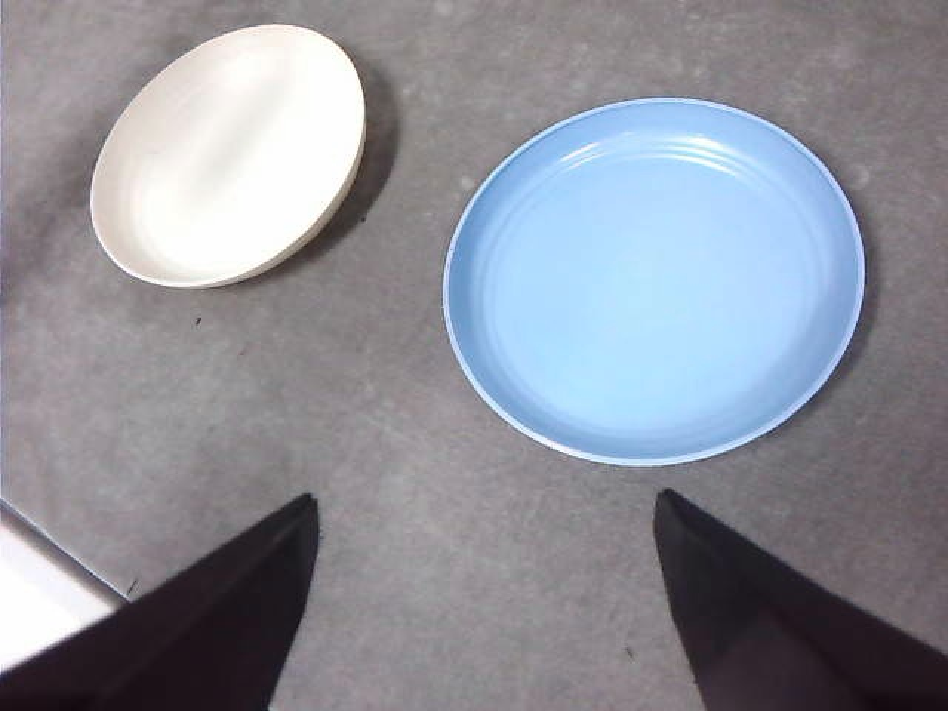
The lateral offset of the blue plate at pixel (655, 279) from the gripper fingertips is three inches right.
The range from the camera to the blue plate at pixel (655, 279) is fourteen inches.
